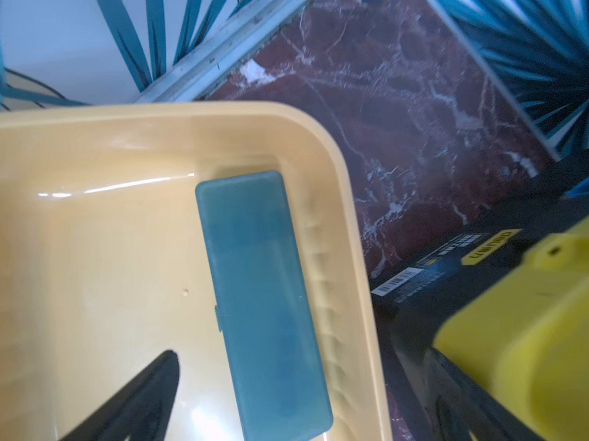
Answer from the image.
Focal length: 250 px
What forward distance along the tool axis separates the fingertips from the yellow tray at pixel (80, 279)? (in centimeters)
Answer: Roughly 8.4cm.
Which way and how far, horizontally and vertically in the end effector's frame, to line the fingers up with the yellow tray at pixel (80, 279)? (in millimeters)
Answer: The gripper should go 164mm to the left and 34mm down.
